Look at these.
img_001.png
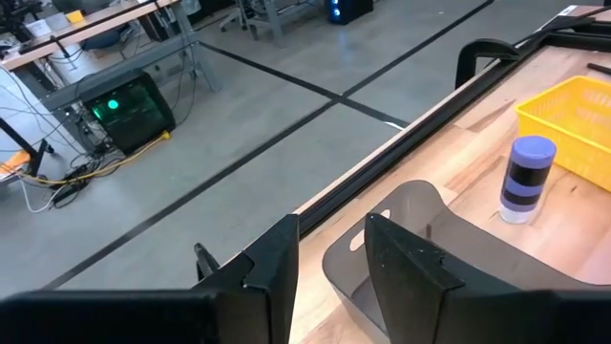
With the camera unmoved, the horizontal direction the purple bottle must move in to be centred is left.
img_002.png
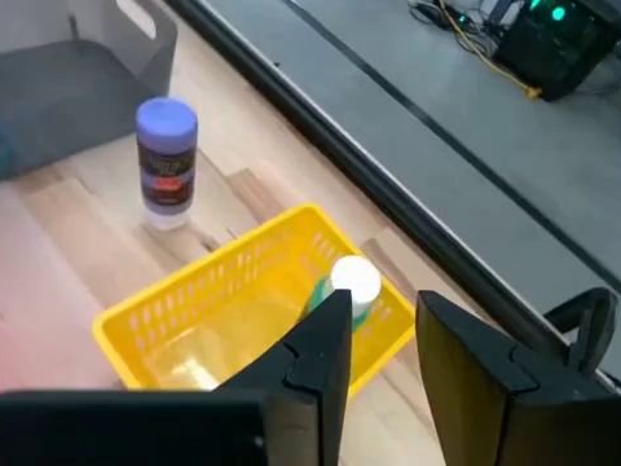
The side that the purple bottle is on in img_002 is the left.
